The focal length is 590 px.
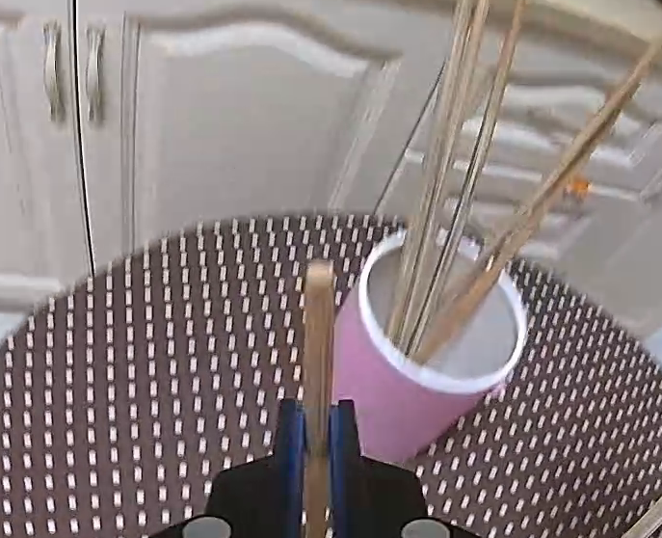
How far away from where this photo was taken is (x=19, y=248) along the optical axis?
84.7 cm

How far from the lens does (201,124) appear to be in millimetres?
680

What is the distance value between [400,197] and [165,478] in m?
0.601

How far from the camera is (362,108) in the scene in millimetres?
678

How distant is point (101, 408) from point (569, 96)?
63.8 centimetres

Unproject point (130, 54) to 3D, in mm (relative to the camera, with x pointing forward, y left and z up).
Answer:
(581, 213, 230)

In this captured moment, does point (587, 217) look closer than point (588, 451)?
No

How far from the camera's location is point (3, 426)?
0.906ft

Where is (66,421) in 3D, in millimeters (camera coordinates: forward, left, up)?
(289, 142, -82)

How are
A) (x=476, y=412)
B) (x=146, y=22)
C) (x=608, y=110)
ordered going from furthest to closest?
(x=146, y=22) → (x=476, y=412) → (x=608, y=110)

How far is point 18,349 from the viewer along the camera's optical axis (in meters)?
0.304

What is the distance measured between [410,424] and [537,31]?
19.88 inches

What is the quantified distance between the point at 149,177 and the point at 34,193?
0.573 ft

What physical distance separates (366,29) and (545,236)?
501 mm

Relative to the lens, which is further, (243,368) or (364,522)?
(243,368)

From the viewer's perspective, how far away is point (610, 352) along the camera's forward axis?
1.360ft

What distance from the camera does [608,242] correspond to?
3.128 ft

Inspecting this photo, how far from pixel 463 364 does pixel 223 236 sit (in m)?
0.179

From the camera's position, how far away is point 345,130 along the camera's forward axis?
0.708 metres

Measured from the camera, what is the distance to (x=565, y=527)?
0.324m

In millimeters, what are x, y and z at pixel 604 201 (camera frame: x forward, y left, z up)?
(856, -427, 106)

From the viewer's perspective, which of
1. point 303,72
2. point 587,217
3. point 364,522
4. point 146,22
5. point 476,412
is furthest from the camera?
point 587,217
